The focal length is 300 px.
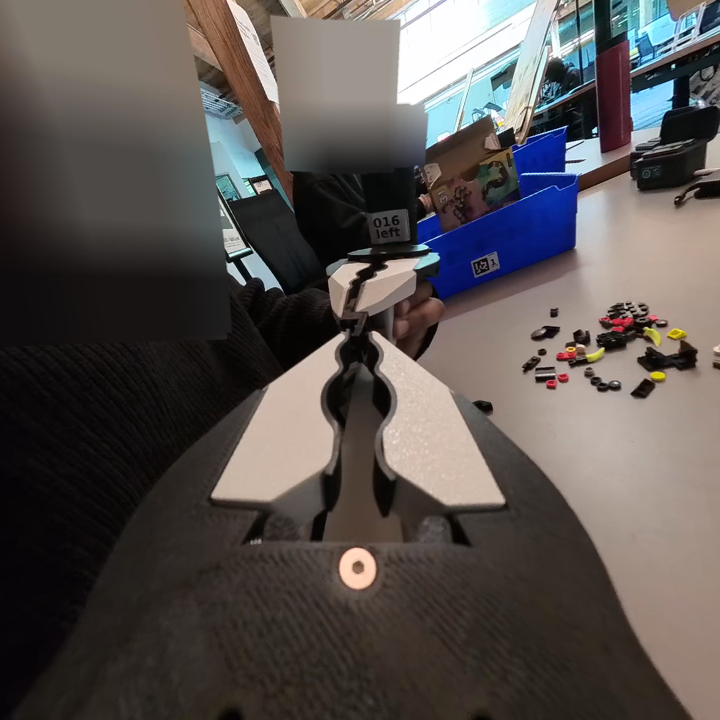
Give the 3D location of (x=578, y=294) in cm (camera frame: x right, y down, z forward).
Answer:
(26.2, -7.8, 36.3)

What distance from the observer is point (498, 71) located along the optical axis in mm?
4666

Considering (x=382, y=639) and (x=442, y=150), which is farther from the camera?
(x=442, y=150)

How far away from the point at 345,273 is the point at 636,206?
570 mm

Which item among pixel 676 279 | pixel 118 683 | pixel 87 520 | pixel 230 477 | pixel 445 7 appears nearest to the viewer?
pixel 118 683

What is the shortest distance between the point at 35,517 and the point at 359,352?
174mm

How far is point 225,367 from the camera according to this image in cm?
30.2

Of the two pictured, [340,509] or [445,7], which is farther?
[445,7]

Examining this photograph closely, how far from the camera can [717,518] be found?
15.4cm

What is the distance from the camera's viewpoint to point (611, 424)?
21.7 cm

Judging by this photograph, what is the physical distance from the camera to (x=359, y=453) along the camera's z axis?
0.304 metres

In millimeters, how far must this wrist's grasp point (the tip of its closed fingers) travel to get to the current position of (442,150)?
553

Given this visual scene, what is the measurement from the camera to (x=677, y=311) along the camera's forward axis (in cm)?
27.6

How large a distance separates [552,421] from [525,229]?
33.3 cm

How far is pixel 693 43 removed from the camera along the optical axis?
1.696 meters

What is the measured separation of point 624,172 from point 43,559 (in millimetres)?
1036

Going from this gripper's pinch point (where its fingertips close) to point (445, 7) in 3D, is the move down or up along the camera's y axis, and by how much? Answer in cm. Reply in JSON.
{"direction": "up", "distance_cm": 520.7}

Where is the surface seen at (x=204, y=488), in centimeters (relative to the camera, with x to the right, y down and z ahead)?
(-3.4, 2.8, 6.6)

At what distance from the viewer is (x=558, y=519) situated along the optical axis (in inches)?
2.40

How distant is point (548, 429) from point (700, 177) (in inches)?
22.37

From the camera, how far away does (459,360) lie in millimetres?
359

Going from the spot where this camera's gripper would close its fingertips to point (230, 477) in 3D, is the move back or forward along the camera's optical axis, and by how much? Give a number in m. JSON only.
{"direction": "back", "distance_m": 0.084}

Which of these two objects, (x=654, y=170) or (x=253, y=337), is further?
(x=654, y=170)

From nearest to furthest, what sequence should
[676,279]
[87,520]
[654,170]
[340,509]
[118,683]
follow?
[118,683] → [87,520] → [340,509] → [676,279] → [654,170]

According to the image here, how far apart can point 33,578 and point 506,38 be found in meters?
6.941

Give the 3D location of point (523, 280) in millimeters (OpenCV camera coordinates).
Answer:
(245, -118, 451)

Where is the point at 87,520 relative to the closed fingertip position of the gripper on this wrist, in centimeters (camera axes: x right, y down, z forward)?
(-14.4, 9.9, 0.7)
